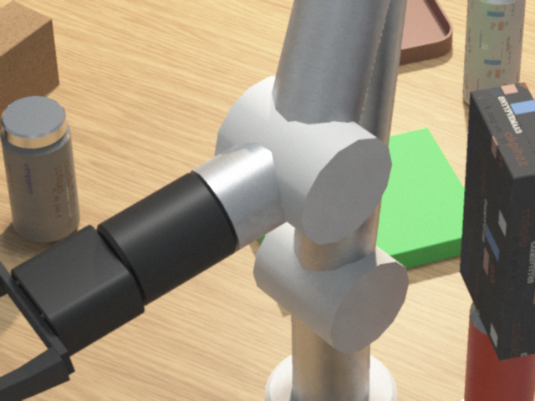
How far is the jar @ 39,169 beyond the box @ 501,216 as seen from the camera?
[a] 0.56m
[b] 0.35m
b
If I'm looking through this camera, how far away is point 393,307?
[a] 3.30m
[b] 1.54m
b
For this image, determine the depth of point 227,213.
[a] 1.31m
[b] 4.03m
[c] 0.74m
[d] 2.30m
a
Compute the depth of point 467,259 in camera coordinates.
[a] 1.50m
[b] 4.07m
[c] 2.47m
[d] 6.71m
a
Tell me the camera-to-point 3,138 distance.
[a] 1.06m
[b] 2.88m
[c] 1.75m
c
